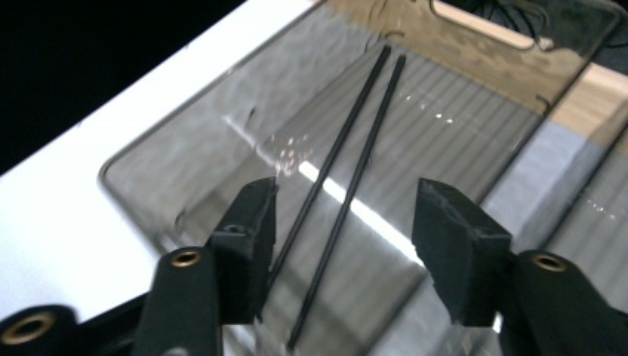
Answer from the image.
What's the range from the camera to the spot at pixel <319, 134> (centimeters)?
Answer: 25.0 cm
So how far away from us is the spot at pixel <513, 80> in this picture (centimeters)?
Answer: 24.2 cm
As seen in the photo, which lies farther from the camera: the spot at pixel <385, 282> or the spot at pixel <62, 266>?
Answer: The spot at pixel <62, 266>
